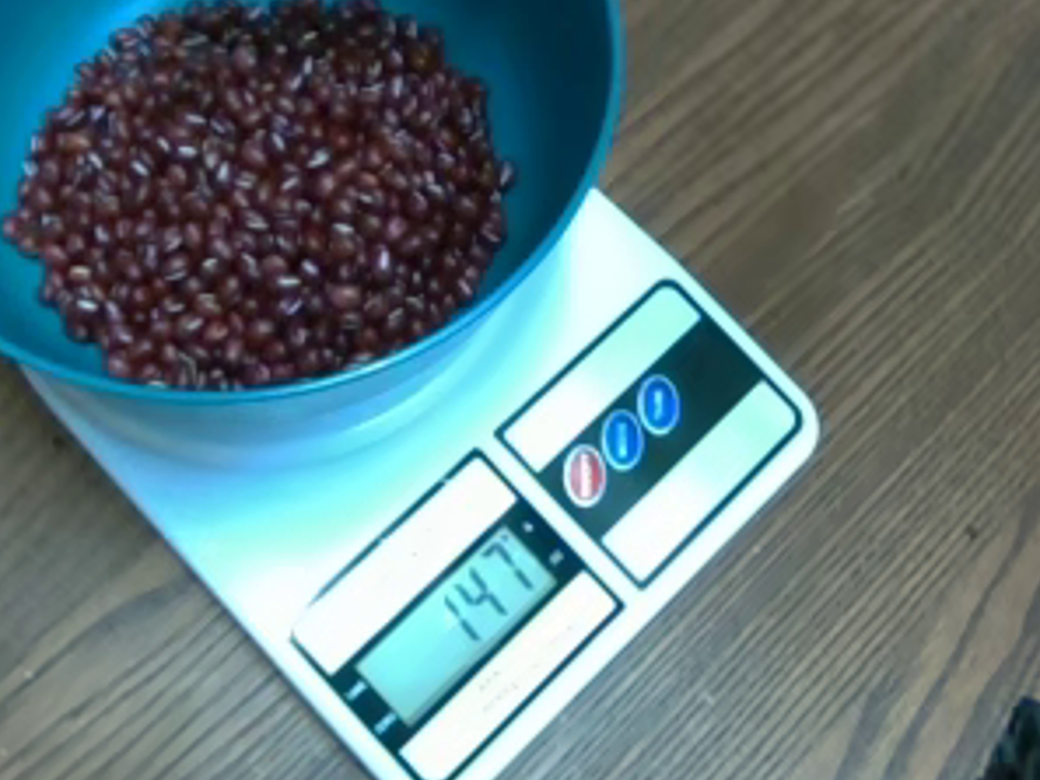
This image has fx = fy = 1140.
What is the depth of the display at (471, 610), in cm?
28.6
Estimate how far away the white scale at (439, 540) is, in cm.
31.0
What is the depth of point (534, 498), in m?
0.297
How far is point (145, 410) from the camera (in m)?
0.259
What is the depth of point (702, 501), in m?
0.302
